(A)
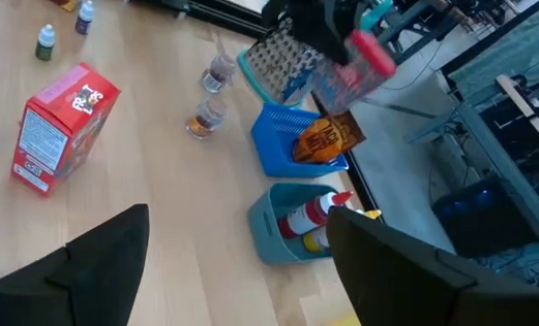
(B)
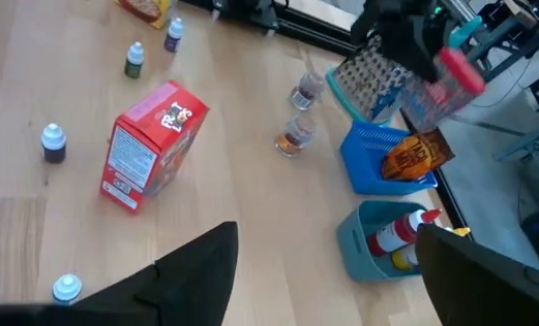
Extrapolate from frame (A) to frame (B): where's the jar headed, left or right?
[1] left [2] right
[2]
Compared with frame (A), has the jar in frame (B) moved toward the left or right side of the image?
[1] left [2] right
[2]
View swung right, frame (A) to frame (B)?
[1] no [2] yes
[1]
